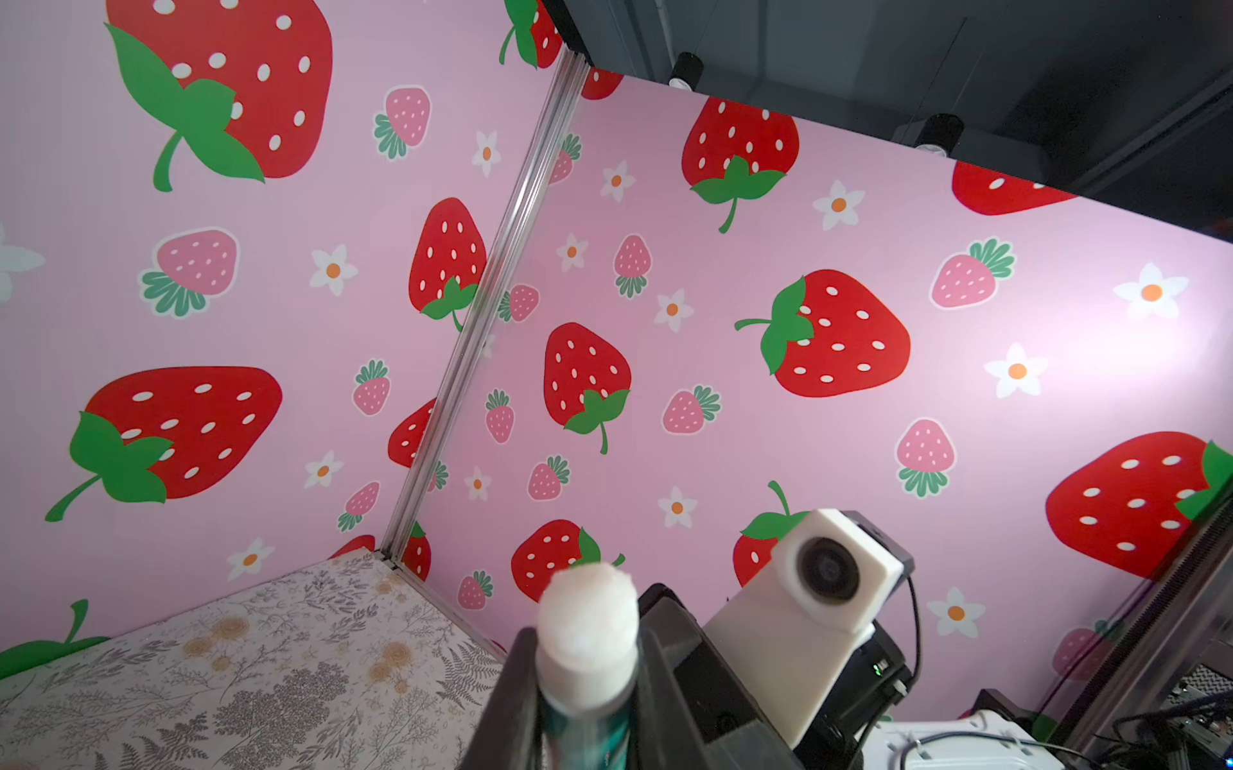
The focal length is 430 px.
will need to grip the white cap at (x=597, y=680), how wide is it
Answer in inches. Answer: To fit around the white cap at (x=597, y=680), the fingers should spread 0.6 inches.
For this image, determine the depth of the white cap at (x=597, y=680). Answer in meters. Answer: Measured from the camera, the white cap at (x=597, y=680) is 0.066 meters away.
